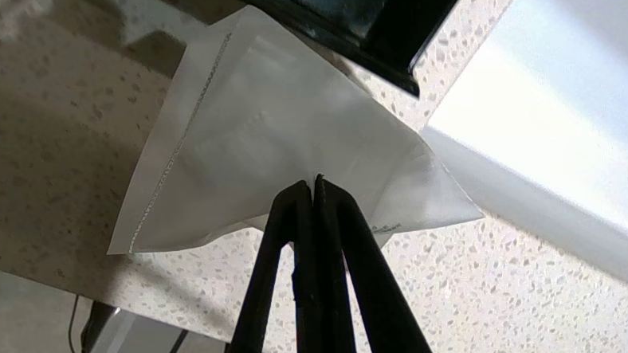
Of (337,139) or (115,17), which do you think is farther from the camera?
(115,17)

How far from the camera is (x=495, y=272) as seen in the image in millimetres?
294

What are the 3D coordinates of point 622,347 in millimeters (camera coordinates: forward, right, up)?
(350, 202, -114)

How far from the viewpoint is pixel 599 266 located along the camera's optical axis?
1.026 ft

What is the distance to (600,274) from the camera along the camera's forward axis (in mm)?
314

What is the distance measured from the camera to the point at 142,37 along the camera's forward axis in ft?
0.650

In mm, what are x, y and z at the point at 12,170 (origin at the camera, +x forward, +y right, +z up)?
(207, -126, 3)

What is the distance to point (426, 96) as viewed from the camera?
23.7 centimetres

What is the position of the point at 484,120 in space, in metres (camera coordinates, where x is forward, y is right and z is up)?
(0.402, 0.125, 0.040)

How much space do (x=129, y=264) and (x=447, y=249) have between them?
0.163 metres

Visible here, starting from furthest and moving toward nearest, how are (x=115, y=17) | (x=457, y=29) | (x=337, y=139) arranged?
(x=457, y=29) → (x=115, y=17) → (x=337, y=139)

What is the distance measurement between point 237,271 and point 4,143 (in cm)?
11.8

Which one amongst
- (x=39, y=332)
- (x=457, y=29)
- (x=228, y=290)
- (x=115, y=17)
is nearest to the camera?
(x=115, y=17)

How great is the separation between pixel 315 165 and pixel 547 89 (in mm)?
328

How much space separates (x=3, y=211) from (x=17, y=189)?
13mm

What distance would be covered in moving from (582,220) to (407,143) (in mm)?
354

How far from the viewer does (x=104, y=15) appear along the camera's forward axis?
0.629 feet

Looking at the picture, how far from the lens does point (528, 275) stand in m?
0.300

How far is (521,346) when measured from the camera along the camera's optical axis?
328 mm

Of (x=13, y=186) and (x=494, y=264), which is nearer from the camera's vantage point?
(x=13, y=186)

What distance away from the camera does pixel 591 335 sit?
337mm

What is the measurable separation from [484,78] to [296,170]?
28.8cm

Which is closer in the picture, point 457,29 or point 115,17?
point 115,17
